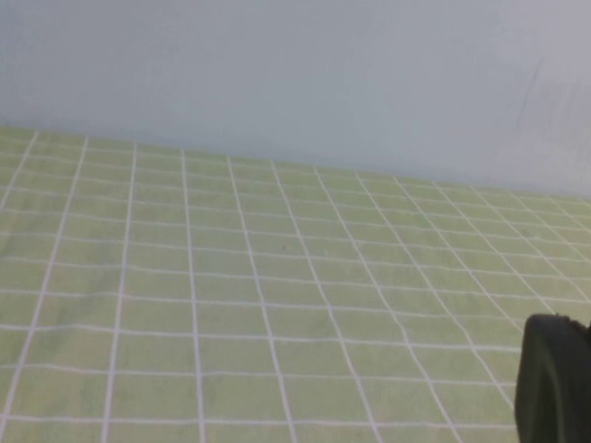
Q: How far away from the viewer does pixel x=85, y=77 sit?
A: approx. 29.8 inches
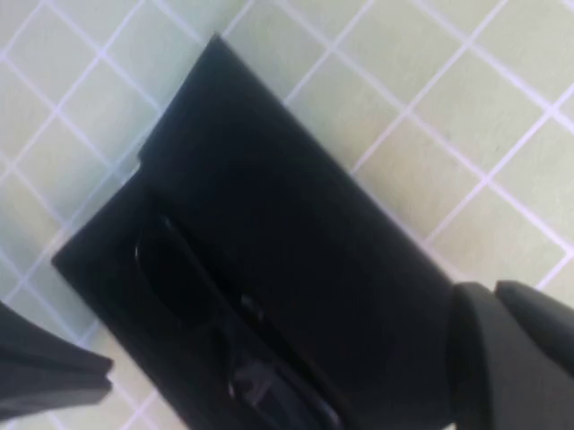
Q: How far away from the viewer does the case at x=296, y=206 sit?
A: approx. 8.6 inches
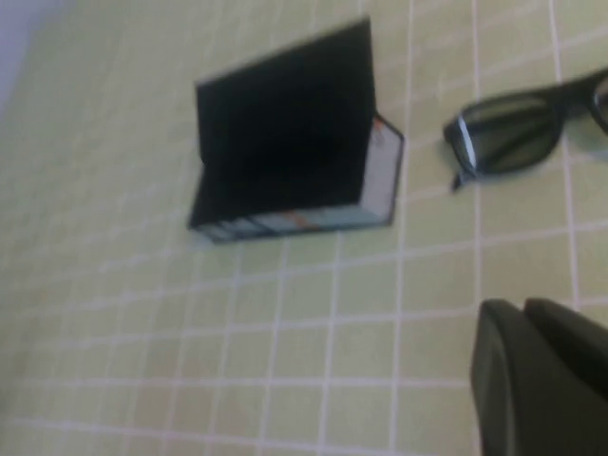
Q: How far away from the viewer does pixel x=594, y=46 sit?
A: approx. 14.7 inches
